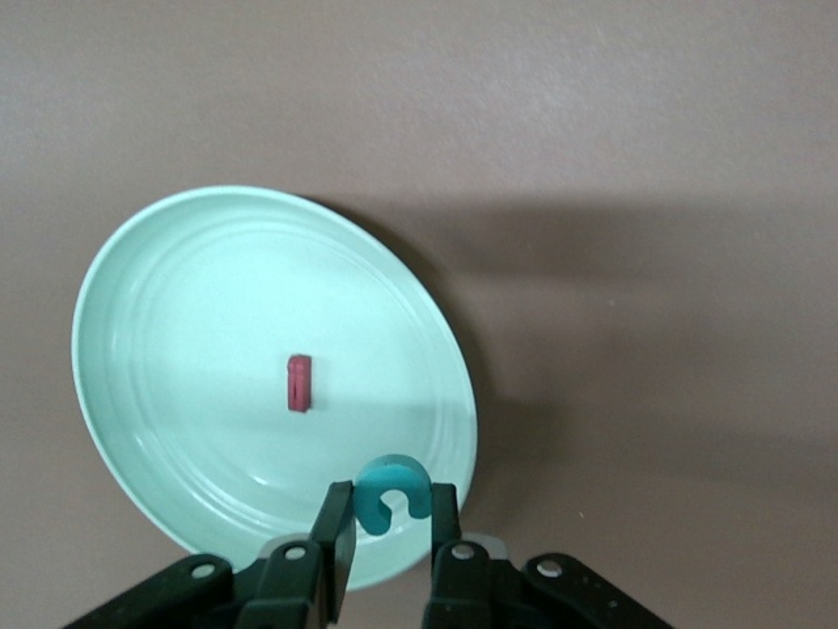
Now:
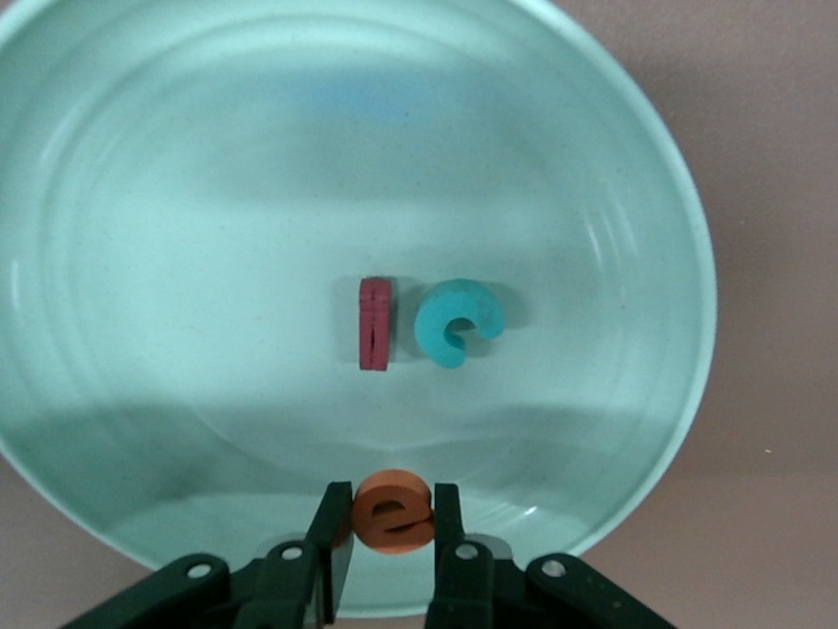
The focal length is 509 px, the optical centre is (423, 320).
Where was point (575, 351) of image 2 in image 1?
[415, 415]
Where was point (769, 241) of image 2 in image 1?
[542, 359]
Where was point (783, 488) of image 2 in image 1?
[594, 549]
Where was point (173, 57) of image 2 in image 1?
[203, 235]
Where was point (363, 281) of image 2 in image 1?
[291, 356]
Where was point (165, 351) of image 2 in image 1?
[186, 384]
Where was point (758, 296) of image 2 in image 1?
[543, 395]
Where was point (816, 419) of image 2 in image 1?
[606, 494]
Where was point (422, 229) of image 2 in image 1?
[324, 330]
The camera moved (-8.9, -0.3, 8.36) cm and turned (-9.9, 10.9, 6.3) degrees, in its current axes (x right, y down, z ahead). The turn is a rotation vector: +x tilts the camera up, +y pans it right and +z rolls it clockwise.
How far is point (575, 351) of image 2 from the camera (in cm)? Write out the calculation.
In image 1: (415, 415)
Lens distortion: small
Without the rotation = (415, 415) rotated by (9.9, -10.9, -6.3) degrees = (323, 333)
Parallax in x = 323 - 575 = -252 px
Pixels from centre = 323 - 423 = -100 px
Depth = (focal length * move right - pixels from centre * move ahead) / parallax = (509 * (-8.9) - (-100) * 8.36) / (-252) = (-4530.1 - (-836)) / (-252) = -3694.1 / (-252) = 14.7 cm
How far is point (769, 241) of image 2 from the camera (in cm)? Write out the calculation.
In image 1: (542, 359)
Lens distortion: small
Without the rotation = (542, 359) rotated by (9.9, -10.9, -6.3) degrees = (442, 263)
Parallax in x = 442 - 769 = -327 px
Pixels from centre = 442 - 423 = 19 px
Depth = (focal length * move right - pixels from centre * move ahead) / parallax = (509 * (-8.9) - 19 * 8.36) / (-327) = (-4530.1 - 158.84) / (-327) = -4688.94 / (-327) = 14.3 cm
